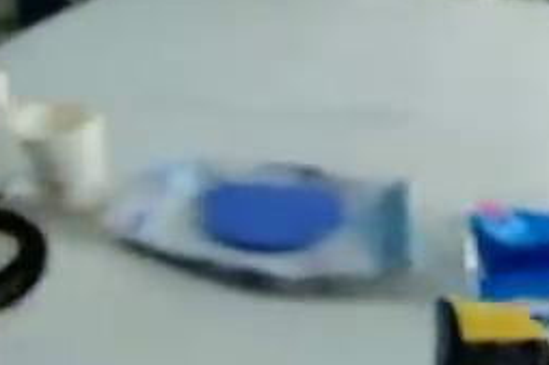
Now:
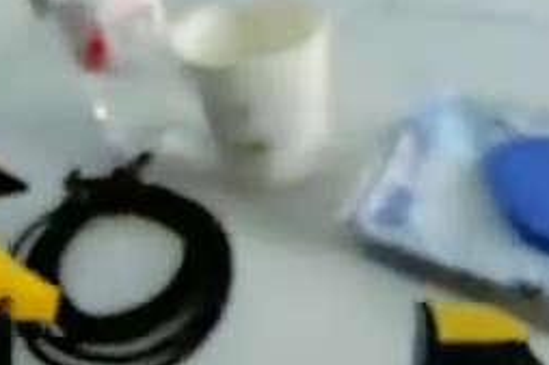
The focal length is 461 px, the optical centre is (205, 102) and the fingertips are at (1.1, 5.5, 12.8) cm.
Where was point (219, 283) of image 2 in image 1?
[38, 265]
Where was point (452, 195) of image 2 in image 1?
[176, 214]
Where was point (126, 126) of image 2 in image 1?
out of view
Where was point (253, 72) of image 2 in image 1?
[58, 142]
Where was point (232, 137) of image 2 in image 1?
[48, 181]
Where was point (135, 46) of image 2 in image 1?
out of view
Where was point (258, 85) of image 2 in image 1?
[60, 149]
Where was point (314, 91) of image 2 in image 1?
[93, 153]
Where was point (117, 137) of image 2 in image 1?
out of view
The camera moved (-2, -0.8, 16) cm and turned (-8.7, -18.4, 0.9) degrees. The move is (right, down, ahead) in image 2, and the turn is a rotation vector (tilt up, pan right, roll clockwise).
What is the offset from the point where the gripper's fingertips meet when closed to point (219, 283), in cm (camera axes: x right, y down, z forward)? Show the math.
In image 1: (38, 265)
Lens distortion: too large to triangulate
Depth ≈ 18.2 cm
Right of the camera ≈ 0.6 cm
Down from the camera ≈ 7.6 cm
Offset = (right, down, depth) − fingertips = (0.6, 7.6, 18.2) − (1.1, 5.5, 12.8) = (-0.5, 2.1, 5.4) cm
Between the fingers? no
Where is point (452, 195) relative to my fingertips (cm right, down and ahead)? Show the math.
In image 1: (176, 214)
Lens distortion: too large to triangulate
Depth ≈ 18.0 cm
Right of the camera ≈ 10.9 cm
Down from the camera ≈ 4.1 cm
Offset = (right, down, depth) − fingertips = (10.9, 4.1, 18.0) − (1.1, 5.5, 12.8) = (9.8, -1.4, 5.2) cm
Between the fingers? no
